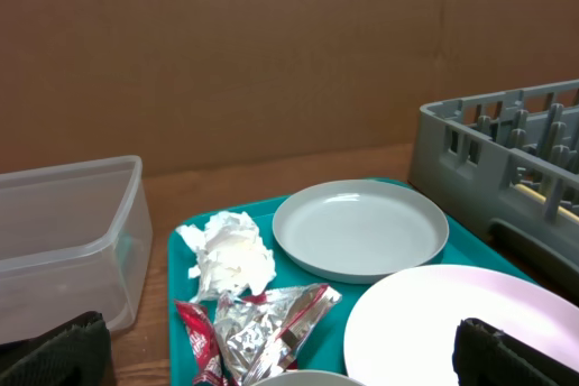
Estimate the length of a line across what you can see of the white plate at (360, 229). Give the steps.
Real span ≈ 18.5 cm
Opposite edges: (274, 231), (448, 231)
Span in the image = 448 - 274 = 174 px
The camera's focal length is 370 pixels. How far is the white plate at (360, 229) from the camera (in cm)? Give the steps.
Distance = focal length * real span / span in the image = 370 * 18.5 / 174 = 39.3 cm
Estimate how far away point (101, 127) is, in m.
0.57
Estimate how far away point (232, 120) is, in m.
0.59
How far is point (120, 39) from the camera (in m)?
0.52
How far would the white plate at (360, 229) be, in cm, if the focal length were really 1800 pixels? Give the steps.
Distance = focal length * real span / span in the image = 1800 * 18.5 / 174 = 191.4 cm
